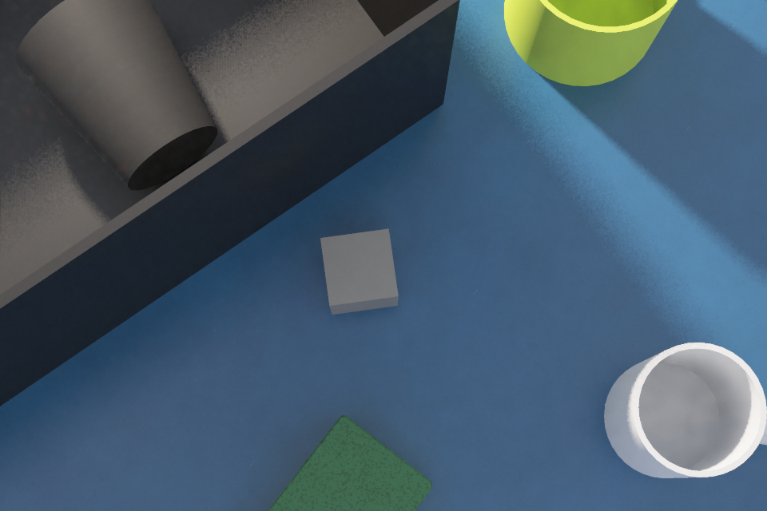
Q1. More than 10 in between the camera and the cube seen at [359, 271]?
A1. Yes.

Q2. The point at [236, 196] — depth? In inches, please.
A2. Looks like 26.2 in.

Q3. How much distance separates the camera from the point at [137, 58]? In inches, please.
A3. It's about 27.6 in away.

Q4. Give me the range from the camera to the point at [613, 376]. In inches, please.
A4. The depth is 29.4 in.

